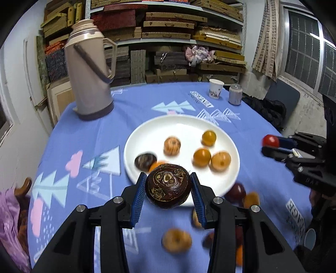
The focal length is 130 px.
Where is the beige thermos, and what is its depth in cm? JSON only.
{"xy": [89, 71], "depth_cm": 30.7}
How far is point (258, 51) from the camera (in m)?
1.00
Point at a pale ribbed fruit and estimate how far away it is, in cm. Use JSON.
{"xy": [172, 146], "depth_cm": 28.0}
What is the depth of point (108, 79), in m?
0.37
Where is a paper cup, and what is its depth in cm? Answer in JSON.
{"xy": [215, 88], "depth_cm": 53.1}
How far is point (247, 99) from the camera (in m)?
1.17
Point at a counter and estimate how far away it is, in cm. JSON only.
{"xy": [84, 130], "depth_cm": 37.2}
